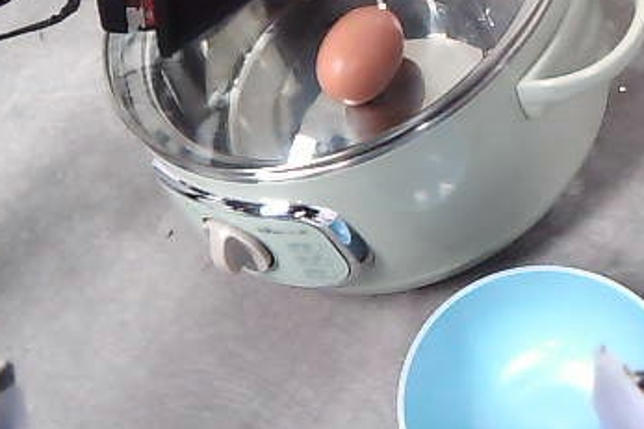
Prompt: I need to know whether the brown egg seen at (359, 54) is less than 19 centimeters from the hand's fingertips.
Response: no

